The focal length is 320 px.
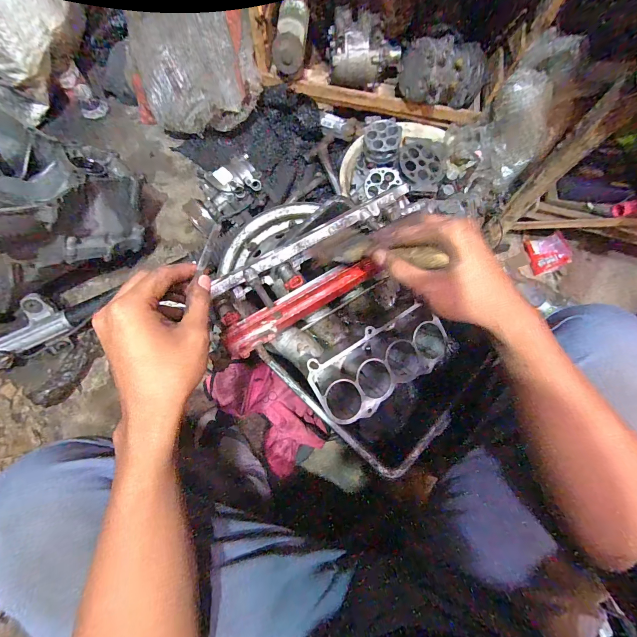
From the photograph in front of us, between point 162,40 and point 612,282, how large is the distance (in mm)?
1285

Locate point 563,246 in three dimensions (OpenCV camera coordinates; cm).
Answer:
(62.4, -18.2, 80.7)

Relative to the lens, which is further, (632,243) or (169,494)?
(632,243)

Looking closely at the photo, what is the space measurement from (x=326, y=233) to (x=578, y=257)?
796 mm

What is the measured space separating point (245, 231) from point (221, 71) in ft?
1.506

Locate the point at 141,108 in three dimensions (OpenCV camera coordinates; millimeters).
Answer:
(-493, -587, 883)

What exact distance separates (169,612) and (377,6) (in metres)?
1.033

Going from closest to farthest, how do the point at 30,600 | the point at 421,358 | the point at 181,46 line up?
1. the point at 30,600
2. the point at 421,358
3. the point at 181,46

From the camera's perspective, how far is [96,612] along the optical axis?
0.735ft

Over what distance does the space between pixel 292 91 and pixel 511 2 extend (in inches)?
18.62

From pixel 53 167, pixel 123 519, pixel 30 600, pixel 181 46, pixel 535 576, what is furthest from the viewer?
pixel 181 46

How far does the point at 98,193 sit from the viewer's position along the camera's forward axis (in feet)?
2.069

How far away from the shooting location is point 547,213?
724 millimetres

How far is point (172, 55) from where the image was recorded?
2.523ft

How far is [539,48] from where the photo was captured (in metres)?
0.612

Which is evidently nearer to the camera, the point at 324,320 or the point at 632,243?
the point at 324,320

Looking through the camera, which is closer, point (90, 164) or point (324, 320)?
point (324, 320)

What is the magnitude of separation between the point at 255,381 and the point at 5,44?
36.86 inches

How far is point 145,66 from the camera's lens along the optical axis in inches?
30.67

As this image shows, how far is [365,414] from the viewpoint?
1.545 feet

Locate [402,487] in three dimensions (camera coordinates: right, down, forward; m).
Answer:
(0.116, 0.234, 0.438)

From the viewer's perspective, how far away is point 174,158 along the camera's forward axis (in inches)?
34.69

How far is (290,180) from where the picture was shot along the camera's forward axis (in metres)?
0.858
